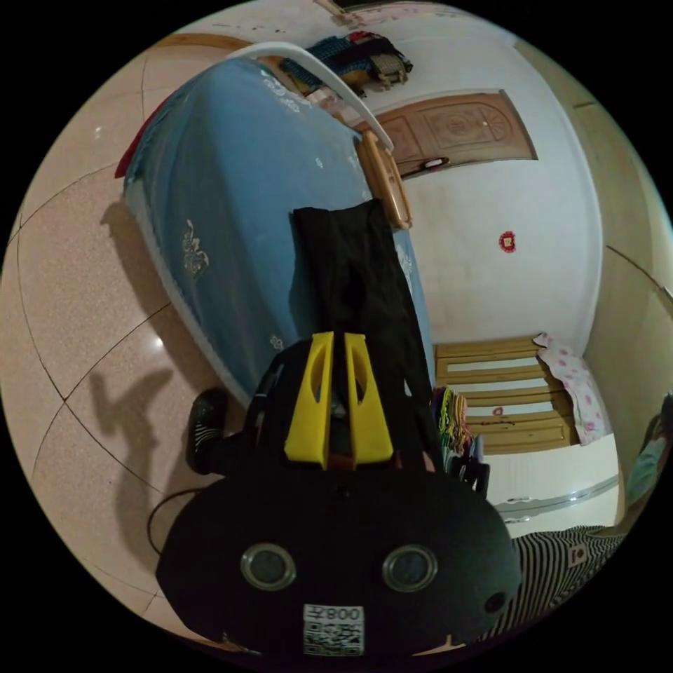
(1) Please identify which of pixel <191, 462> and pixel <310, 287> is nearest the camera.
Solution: pixel <310, 287>
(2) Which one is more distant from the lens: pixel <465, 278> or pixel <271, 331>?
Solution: pixel <465, 278>
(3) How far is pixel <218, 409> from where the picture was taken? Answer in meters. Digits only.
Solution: 0.756
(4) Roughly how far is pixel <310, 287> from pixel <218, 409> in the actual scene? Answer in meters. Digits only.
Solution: 0.759
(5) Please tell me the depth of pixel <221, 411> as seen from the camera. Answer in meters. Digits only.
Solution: 0.769
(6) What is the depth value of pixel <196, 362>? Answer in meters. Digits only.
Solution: 0.755
